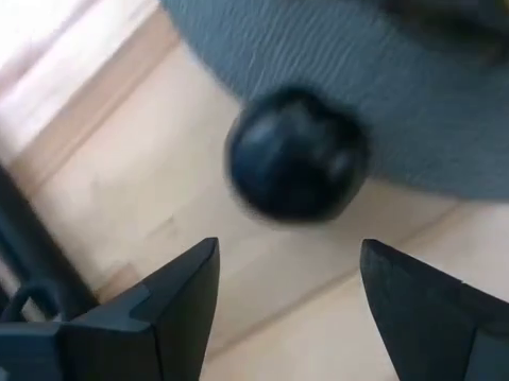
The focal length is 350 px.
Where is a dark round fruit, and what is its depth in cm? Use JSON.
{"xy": [298, 156], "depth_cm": 12.0}
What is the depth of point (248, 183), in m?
0.126
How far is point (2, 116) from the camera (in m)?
0.195
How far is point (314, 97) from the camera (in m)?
0.128
